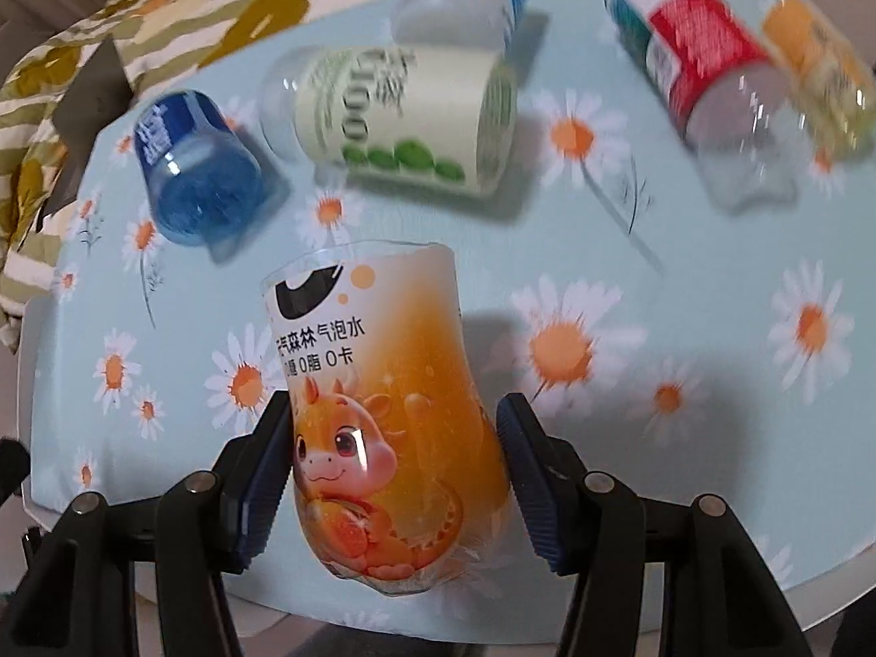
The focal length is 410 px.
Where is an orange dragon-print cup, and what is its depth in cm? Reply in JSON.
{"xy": [400, 474], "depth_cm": 8.3}
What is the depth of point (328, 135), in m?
0.162
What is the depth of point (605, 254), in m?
0.161
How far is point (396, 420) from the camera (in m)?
0.087
